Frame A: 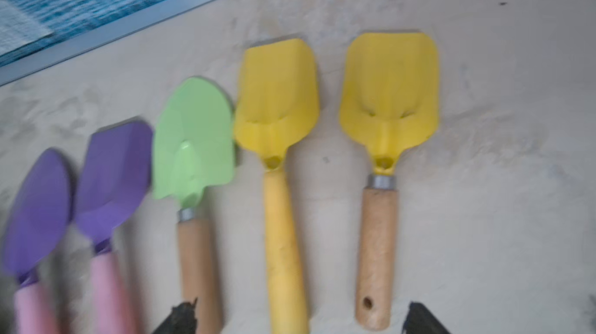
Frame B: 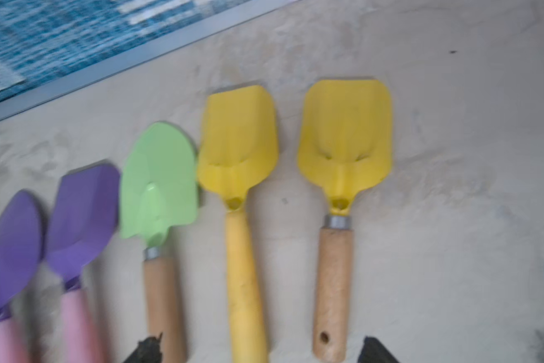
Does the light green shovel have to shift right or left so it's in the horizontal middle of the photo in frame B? right
